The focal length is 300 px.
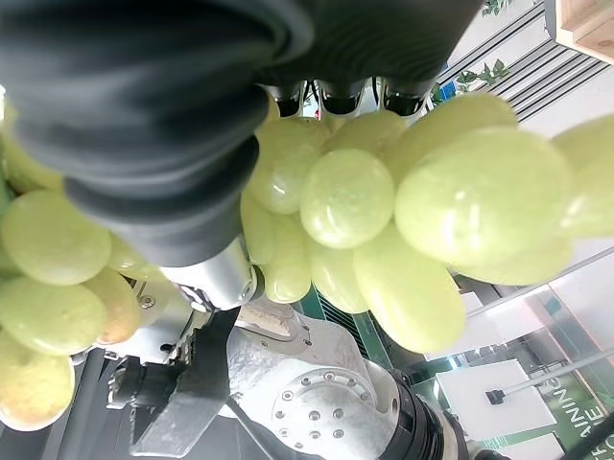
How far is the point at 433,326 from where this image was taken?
0.085 m

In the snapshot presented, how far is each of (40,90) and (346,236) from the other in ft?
0.208

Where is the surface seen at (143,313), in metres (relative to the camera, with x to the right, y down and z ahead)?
(-0.078, 0.036, 0.160)

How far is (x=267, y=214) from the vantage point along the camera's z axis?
108 millimetres

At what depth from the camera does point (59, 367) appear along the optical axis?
0.111 m

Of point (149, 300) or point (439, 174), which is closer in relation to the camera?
point (439, 174)

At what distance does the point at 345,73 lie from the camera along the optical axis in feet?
0.253

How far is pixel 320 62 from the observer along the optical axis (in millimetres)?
70

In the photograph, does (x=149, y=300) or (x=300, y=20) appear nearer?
(x=300, y=20)

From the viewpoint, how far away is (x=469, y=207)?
2.37 inches

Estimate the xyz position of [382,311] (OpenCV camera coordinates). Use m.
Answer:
(0.026, 0.020, 0.088)

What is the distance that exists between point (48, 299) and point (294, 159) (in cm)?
9.2

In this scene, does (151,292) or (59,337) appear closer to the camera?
(59,337)

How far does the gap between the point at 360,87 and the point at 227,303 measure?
10.3 cm

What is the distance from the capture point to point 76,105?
4.4cm

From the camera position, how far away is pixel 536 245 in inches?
2.44

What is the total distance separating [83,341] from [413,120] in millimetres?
140

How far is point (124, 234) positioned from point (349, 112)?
0.102 meters

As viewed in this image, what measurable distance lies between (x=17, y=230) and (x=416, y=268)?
115mm

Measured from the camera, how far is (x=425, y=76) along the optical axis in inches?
3.41

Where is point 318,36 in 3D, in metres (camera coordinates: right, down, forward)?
(0.005, -0.041, 0.061)

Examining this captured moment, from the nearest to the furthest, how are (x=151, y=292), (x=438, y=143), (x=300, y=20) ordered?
(x=300, y=20) → (x=438, y=143) → (x=151, y=292)

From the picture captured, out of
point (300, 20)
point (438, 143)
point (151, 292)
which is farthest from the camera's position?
point (151, 292)
